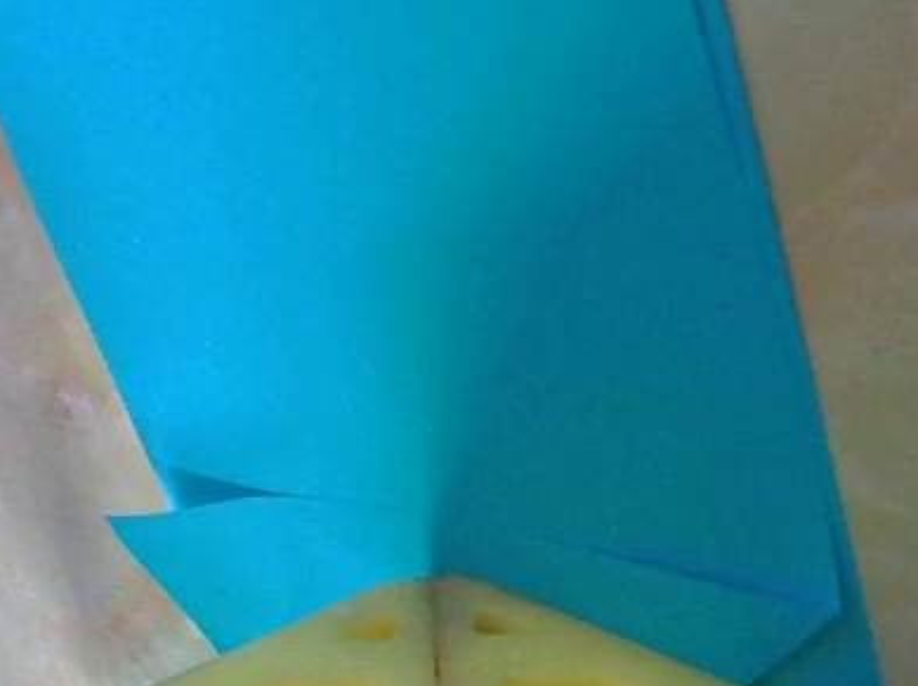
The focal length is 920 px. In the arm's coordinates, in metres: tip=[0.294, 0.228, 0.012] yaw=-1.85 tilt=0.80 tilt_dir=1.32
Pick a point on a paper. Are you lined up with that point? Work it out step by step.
Paper: pixel (343, 20)
Going straight down, the gripper lands at: (452, 610)
Offset right in the picture ≈ -0.010 m
Offset up in the picture ≈ 0.060 m
Picture right, in the arm's axes = (cos(yaw), sin(yaw)) = (cos(-1.85), sin(-1.85)) = (-0.276, -0.961)
Picture up, in the arm's axes = (-sin(yaw), cos(yaw)) = (0.961, -0.276)
Move = offset right × picture right + offset up × picture up = -0.010 × (-0.276, -0.961) + 0.060 × (0.961, -0.276) = (0.060, -0.007) m
New position = tip + move = (0.294, 0.228) + (0.060, -0.007) = (0.354, 0.221) m
Length of the move = √(0.060² + (-0.007)²) = 0.060 m
Lined up (within 0.02 m)? 0.060 ≥ 0.02, so no
